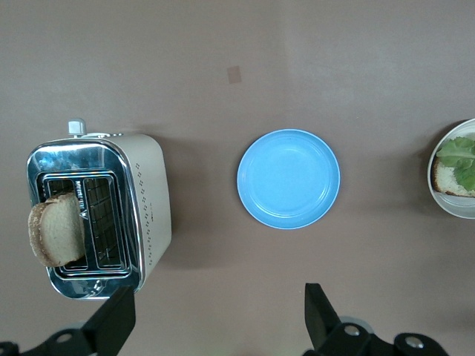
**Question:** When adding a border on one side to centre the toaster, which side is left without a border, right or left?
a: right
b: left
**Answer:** a

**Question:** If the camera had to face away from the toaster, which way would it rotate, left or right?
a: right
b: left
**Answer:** a

